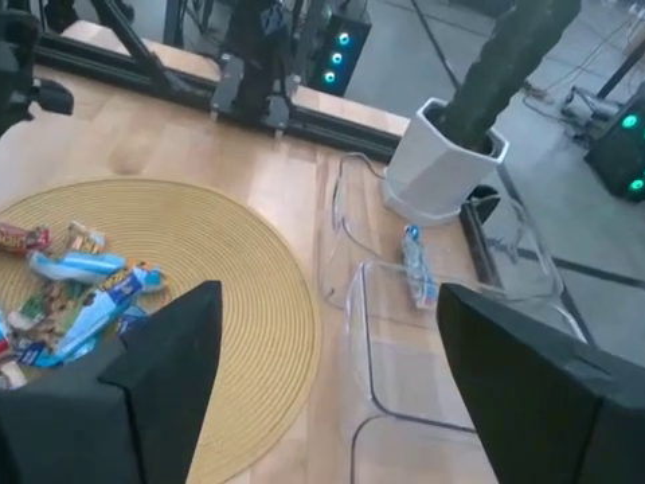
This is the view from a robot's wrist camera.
lens-to-spot at (227, 416) distance: 373 millimetres
Euclidean distance the spot at (566, 207) to the spot at (551, 374): 3152 millimetres
3D distance between the spot at (190, 117) and the spot at (297, 156): 178 millimetres
